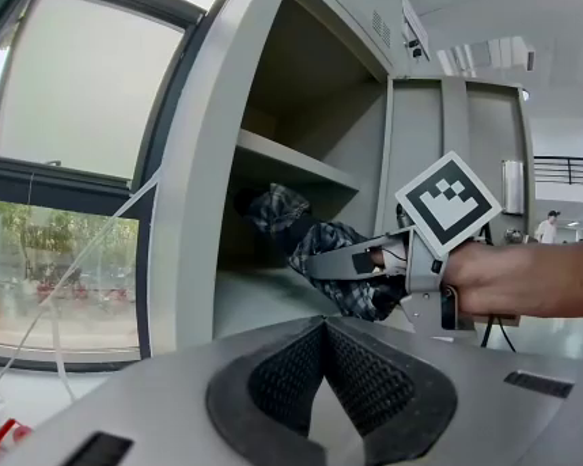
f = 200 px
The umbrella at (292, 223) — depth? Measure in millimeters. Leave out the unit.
240
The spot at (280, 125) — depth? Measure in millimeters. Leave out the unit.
609
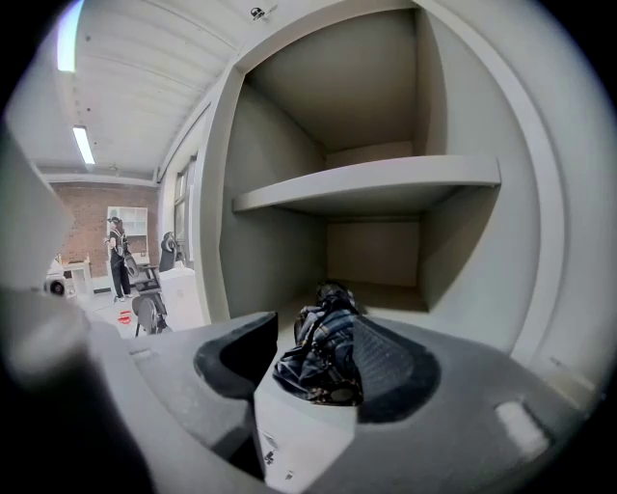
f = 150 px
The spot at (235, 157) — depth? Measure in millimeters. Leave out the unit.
186
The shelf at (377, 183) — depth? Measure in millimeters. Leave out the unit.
108
